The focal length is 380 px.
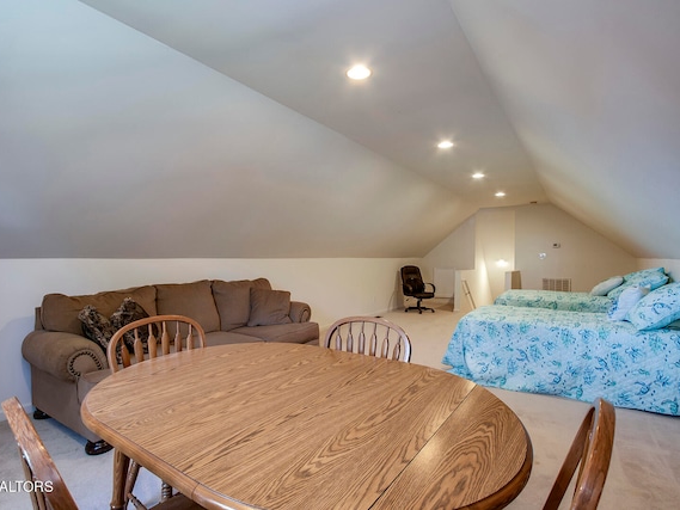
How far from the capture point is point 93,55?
6.02ft

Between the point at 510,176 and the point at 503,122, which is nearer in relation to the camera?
the point at 503,122

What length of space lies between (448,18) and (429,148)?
7.04ft

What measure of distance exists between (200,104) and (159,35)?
56 centimetres

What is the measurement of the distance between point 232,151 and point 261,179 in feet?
1.65

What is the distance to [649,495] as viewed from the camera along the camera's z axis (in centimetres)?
185

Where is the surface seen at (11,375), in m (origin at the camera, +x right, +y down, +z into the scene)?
(-2.31, 0.85, 2.61)

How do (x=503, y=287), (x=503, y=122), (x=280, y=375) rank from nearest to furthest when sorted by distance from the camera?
1. (x=280, y=375)
2. (x=503, y=122)
3. (x=503, y=287)

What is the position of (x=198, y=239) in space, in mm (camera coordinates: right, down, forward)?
(-1356, -148, 3618)

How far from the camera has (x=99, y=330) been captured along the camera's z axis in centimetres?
246

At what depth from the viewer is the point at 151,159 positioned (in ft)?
8.41

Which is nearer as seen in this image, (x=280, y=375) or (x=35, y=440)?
(x=35, y=440)

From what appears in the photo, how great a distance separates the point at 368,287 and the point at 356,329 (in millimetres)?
1415

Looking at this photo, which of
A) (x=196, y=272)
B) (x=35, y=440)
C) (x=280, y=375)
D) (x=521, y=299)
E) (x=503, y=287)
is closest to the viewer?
(x=35, y=440)

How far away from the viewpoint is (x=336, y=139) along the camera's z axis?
3.47m

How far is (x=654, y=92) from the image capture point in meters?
1.51

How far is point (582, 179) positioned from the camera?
3.70 m

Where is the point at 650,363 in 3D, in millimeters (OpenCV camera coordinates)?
(2204, 774, 2800)

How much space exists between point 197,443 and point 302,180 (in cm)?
309

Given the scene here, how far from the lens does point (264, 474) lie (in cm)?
74

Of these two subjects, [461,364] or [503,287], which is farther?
[503,287]

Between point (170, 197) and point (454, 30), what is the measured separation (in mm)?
2274

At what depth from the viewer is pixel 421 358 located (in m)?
4.05
